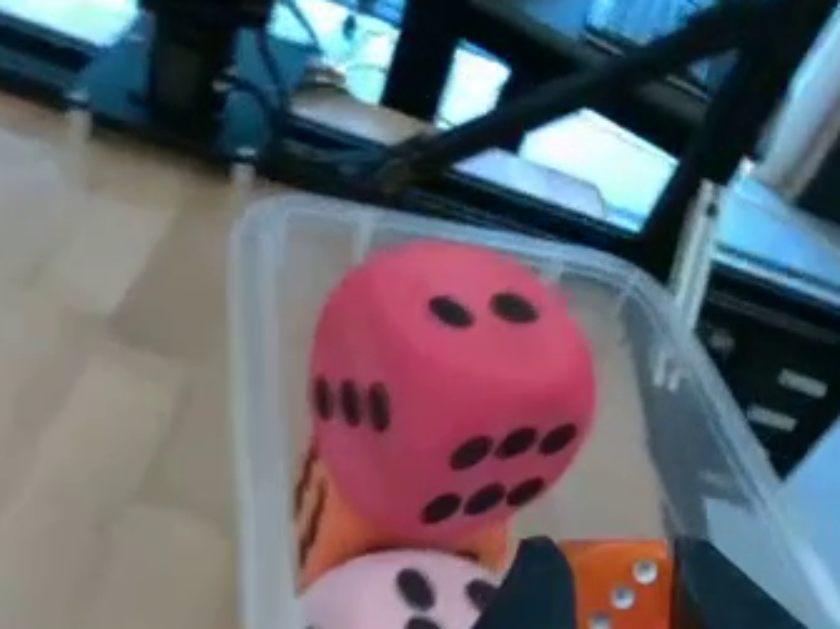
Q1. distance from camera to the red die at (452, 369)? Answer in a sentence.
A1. The depth is 25.3 cm.

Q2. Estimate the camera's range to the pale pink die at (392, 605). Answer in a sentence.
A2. That's 27.2 cm.

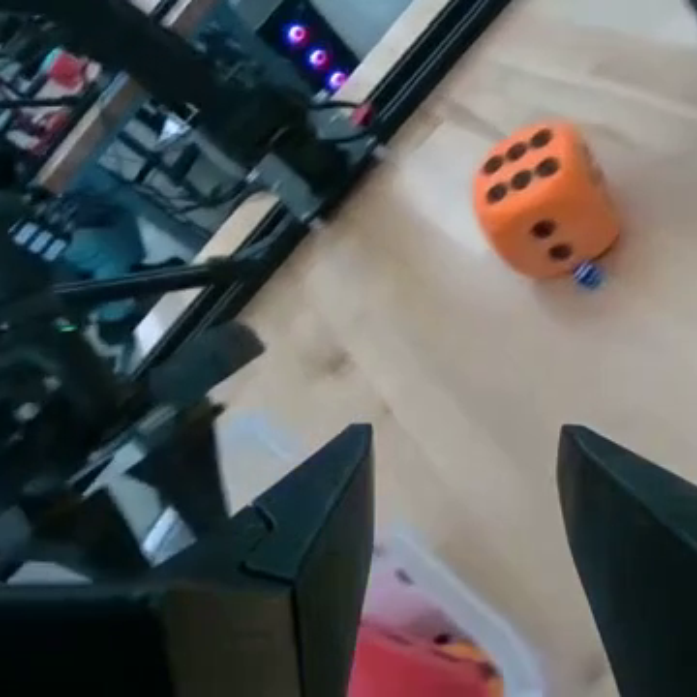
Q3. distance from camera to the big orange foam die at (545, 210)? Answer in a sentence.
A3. The depth is 41.6 cm.

